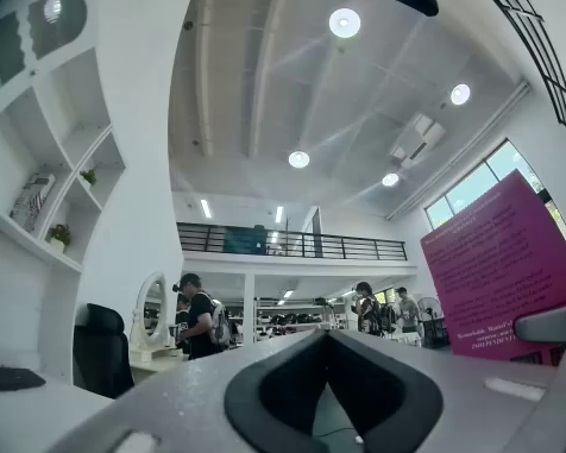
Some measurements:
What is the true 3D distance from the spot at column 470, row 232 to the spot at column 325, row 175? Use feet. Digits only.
16.4
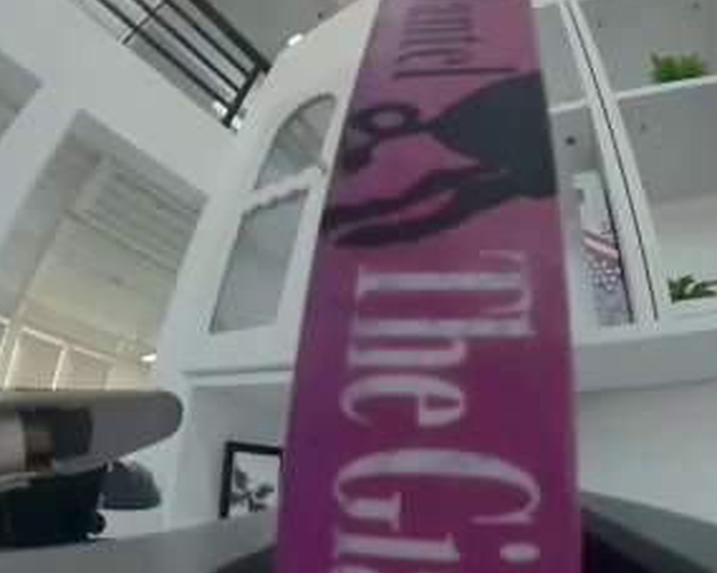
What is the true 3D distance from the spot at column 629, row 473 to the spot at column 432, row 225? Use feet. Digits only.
1.7
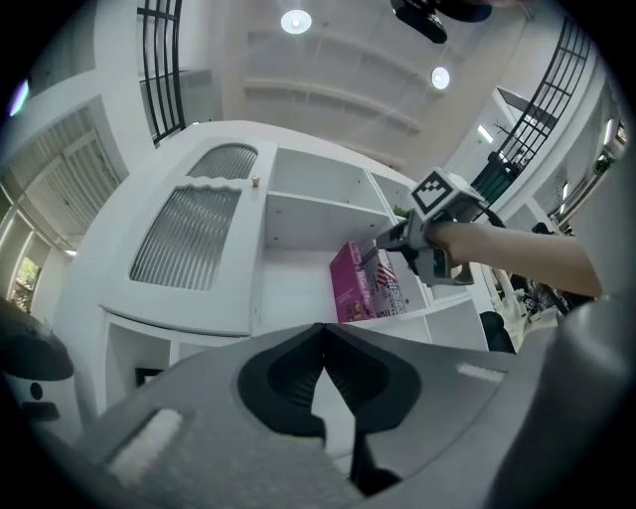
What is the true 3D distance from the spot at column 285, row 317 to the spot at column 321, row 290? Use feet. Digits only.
0.5
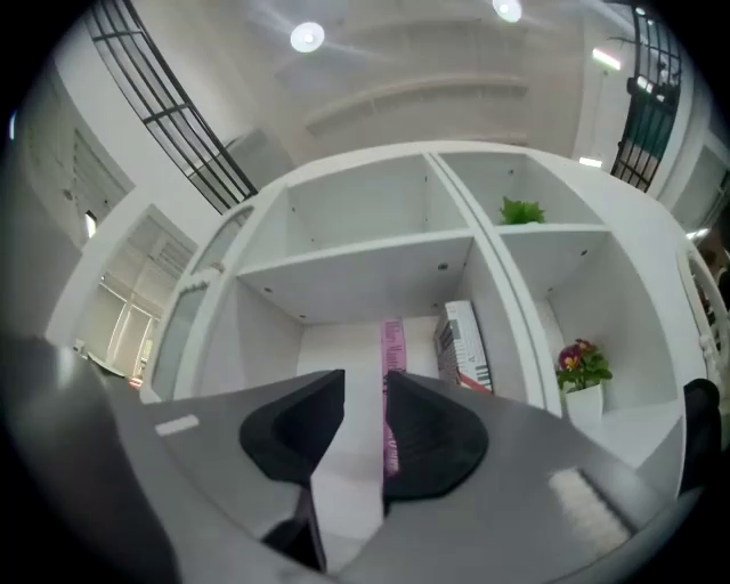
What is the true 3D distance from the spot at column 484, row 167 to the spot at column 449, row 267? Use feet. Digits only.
1.2
